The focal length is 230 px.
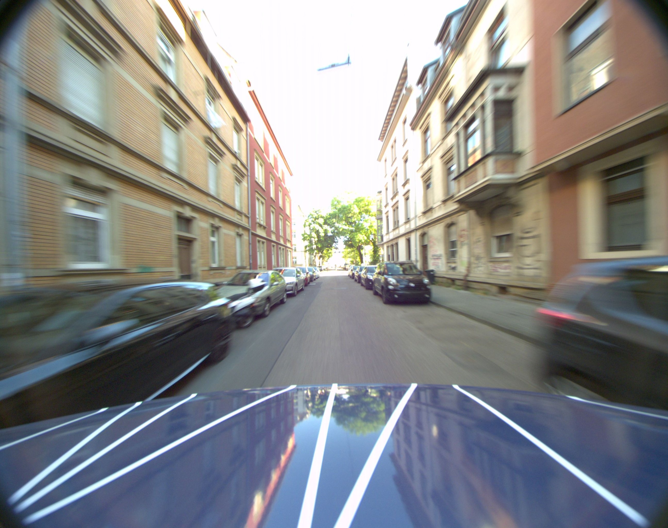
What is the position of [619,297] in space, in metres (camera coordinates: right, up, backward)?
(2.08, -0.23, -1.72)

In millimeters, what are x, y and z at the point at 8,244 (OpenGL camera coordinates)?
(-5818, 392, -4180)

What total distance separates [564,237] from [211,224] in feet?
43.1

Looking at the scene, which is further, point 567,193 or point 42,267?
point 567,193

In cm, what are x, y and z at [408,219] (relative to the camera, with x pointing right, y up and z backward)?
(622, 399, -2002)

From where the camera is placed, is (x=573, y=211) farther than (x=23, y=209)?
Yes

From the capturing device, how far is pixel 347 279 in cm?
2602

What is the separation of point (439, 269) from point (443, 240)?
1763 millimetres

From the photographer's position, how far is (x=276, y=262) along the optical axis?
23569mm

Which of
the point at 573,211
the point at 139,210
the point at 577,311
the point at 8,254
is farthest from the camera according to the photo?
the point at 139,210

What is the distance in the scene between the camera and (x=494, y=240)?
29.9 ft

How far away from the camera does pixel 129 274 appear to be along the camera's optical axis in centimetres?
673

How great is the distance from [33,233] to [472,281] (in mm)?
13200

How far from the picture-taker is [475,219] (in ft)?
32.9

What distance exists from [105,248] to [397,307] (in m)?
9.11

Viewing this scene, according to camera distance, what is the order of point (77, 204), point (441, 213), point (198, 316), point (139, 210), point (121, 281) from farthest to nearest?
point (441, 213) → point (139, 210) → point (121, 281) → point (77, 204) → point (198, 316)

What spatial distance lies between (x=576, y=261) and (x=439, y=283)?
7758mm

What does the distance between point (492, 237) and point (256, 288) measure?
885 centimetres

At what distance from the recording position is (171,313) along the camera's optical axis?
3050 millimetres

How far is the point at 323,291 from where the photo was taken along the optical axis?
14.3 metres

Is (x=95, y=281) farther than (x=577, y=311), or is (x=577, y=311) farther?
(x=95, y=281)

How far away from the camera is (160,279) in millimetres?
7941

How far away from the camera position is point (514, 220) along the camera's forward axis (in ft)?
25.4
